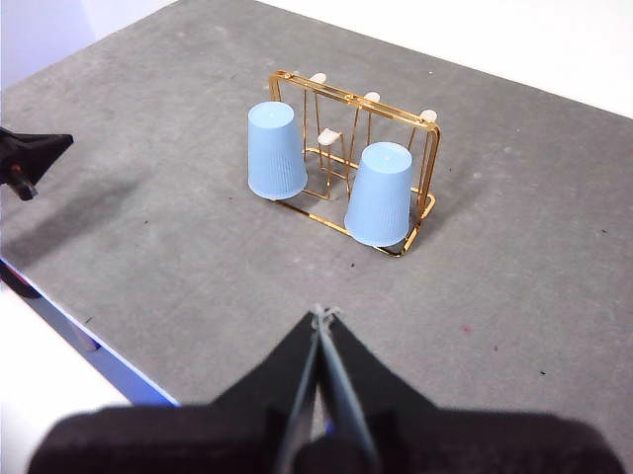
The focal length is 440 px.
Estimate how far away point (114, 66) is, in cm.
86.3
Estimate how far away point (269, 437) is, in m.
0.059
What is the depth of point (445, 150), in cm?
71.0
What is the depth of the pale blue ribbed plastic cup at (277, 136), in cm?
55.5
